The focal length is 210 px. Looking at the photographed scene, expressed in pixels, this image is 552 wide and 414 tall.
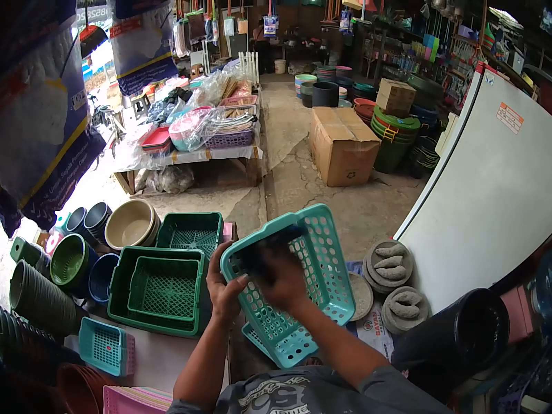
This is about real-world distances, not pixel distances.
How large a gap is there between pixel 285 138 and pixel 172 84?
5.701ft

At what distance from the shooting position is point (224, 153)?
1.650 metres

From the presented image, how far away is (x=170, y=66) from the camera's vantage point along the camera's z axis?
0.365 metres

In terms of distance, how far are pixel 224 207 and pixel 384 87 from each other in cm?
183.4

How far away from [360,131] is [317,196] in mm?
700

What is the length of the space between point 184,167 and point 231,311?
5.811 feet

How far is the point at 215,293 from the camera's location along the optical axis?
1.039 ft

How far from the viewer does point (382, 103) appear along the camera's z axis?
1670 millimetres

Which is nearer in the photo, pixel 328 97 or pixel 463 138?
pixel 463 138

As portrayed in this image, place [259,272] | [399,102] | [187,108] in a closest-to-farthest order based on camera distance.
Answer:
1. [259,272]
2. [399,102]
3. [187,108]

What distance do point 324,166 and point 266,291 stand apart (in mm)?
1652

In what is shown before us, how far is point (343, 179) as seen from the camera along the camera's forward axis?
6.122 feet

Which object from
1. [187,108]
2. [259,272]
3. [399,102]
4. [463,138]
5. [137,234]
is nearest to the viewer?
[259,272]

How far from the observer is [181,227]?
108.3 centimetres

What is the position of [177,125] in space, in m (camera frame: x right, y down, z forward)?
(-0.789, -0.645, 1.469)

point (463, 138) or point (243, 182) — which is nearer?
point (463, 138)

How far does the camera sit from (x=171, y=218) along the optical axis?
1.071m

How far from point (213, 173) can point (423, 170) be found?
2.184 metres

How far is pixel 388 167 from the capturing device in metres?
1.962

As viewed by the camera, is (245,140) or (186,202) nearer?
(245,140)

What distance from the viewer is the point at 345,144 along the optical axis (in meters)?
1.592

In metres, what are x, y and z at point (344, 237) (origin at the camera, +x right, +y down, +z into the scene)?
(0.538, 0.240, 1.615)

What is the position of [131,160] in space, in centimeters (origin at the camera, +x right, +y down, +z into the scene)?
(-133.2, -42.7, 159.8)
